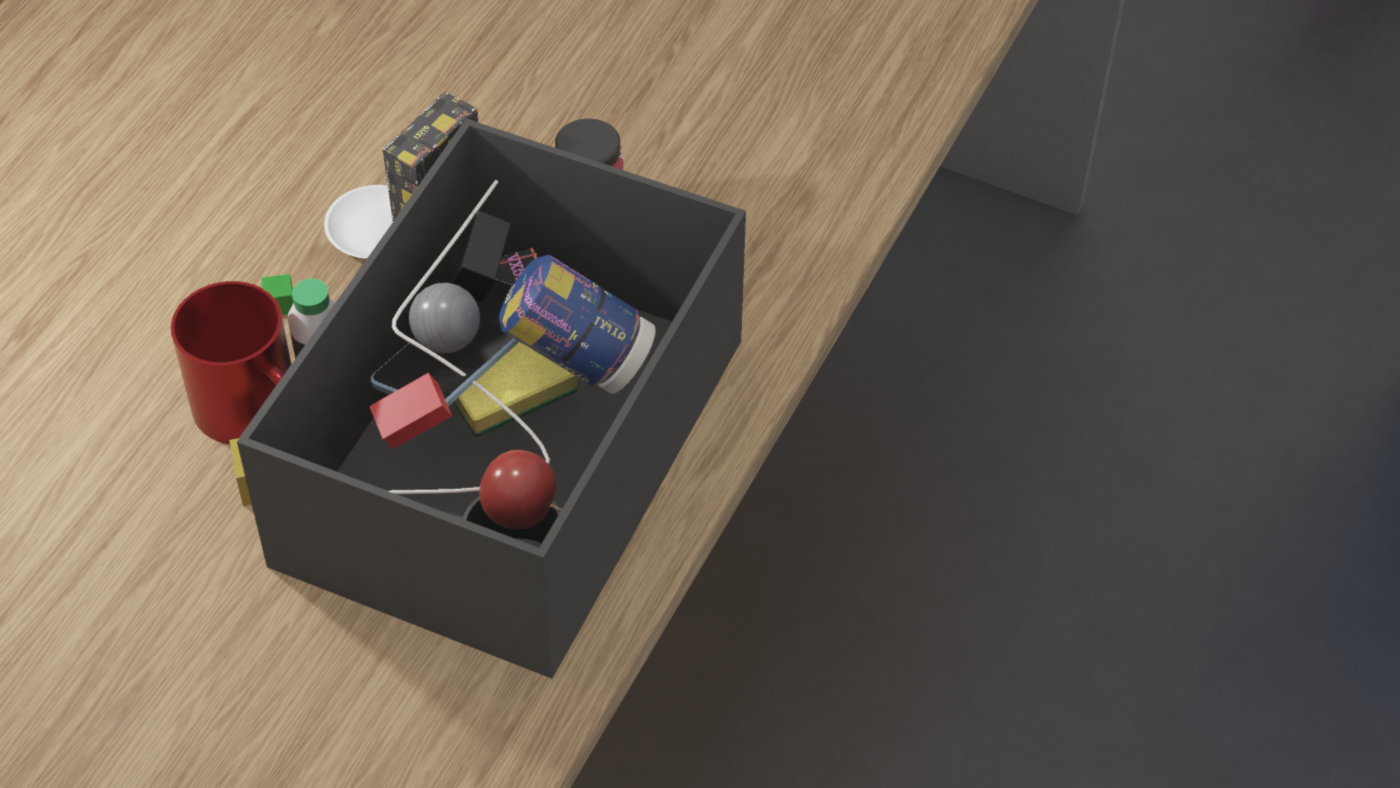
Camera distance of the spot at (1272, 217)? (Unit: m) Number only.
3.09
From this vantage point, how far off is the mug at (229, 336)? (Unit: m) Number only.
2.02
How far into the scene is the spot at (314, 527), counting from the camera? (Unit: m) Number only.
1.84
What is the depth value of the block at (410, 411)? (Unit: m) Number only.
1.85
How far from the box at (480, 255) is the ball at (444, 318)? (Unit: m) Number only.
0.09
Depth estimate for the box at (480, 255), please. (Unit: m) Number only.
1.95
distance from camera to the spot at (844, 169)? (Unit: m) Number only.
2.21
